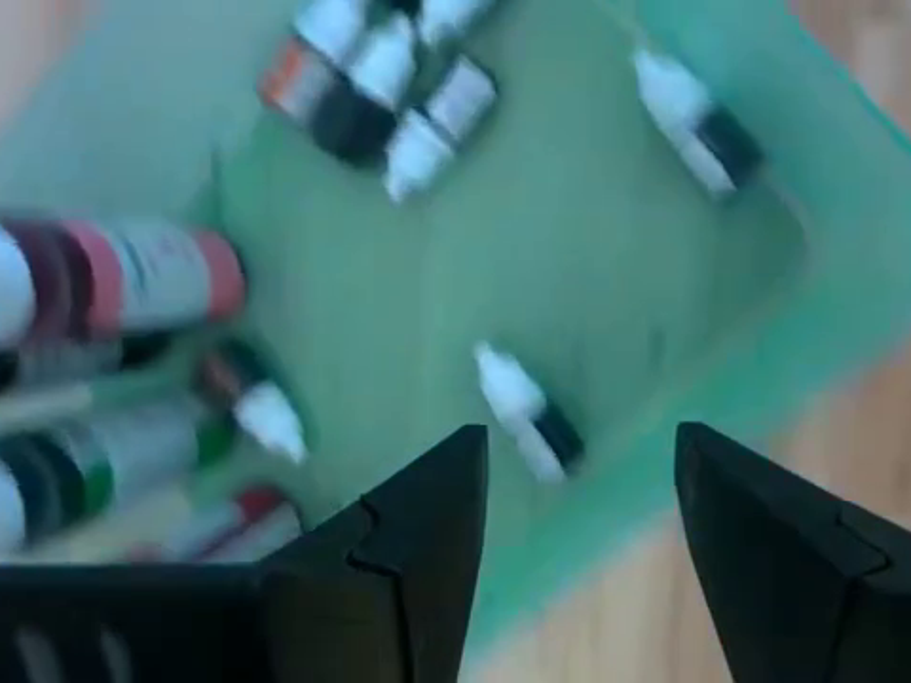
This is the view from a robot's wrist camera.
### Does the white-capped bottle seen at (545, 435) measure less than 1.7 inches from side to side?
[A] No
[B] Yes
[B]

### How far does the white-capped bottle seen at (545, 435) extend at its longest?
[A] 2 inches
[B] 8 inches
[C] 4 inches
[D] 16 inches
[A]

